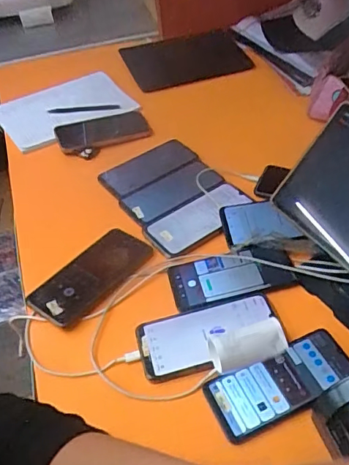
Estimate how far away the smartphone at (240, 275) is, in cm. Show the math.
Opposite edges: (171, 291), (291, 262)
True span parallel to the image plane ≈ 16.7 cm
Span in pixels = √((291 - 171)² + (291 - 262)²) = 123 px
Focal length ≈ 490 px
Distance from the camera = focal length · true span / span in pixels = 490 · 16.7 / 123 = 66.5 cm
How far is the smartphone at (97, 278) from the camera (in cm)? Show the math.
Opposite edges: (42, 317), (139, 239)
True span parallel to the image plane ≈ 17.2 cm
Span in pixels = √((139 - 42)² + (317 - 239)²) = 124 px
Distance from the camera = focal length · true span / span in pixels = 490 · 17.2 / 124 = 68.0 cm
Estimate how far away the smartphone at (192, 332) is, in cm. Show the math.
Opposite edges: (138, 349), (273, 314)
True span parallel to the image plane ≈ 17.1 cm
Span in pixels = √((273 - 138)² + (349 - 314)²) = 139 px
Distance from the camera = focal length · true span / span in pixels = 490 · 17.1 / 139 = 60.3 cm
